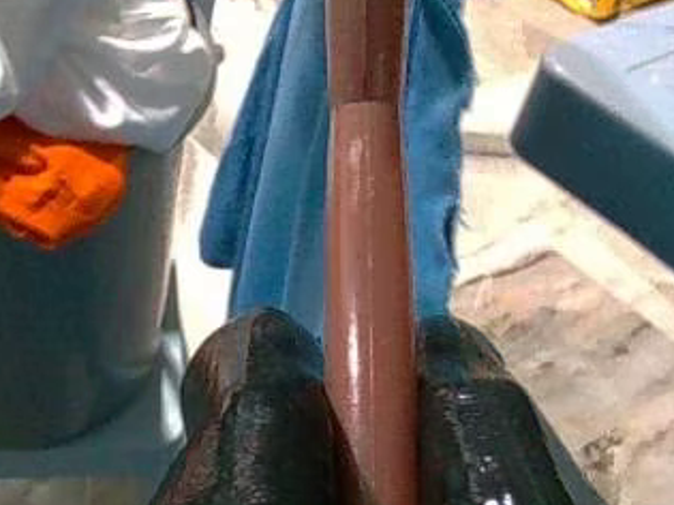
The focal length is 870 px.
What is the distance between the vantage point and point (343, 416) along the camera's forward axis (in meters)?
0.075

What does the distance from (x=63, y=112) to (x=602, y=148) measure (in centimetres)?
29.7

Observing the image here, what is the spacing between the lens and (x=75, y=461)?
2.313 ft

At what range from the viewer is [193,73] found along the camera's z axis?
52.0 centimetres

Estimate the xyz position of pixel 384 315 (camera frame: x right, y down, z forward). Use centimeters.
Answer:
(0.4, 0.6, 8.1)

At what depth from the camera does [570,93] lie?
34.8cm

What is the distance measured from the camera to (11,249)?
522 mm

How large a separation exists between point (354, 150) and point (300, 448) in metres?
0.041

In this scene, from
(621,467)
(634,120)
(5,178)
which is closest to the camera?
(634,120)

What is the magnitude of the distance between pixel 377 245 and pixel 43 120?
0.435 metres

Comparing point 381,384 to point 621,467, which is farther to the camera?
point 621,467

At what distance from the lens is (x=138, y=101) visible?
1.651 ft

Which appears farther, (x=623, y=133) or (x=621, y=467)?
(x=621, y=467)

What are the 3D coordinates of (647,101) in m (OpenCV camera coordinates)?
(0.118, -0.057, 0.343)

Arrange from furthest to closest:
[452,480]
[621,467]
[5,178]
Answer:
[621,467] → [5,178] → [452,480]

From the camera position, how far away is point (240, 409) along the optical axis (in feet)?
0.226

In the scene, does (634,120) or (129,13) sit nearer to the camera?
(634,120)

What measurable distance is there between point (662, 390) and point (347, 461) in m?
1.223

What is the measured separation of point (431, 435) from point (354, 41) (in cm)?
5.1

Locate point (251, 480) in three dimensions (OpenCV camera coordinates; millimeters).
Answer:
(-6, 17, 62)

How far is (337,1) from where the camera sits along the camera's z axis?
4.13 inches

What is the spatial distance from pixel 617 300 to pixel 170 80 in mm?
971

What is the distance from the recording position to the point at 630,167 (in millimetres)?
335
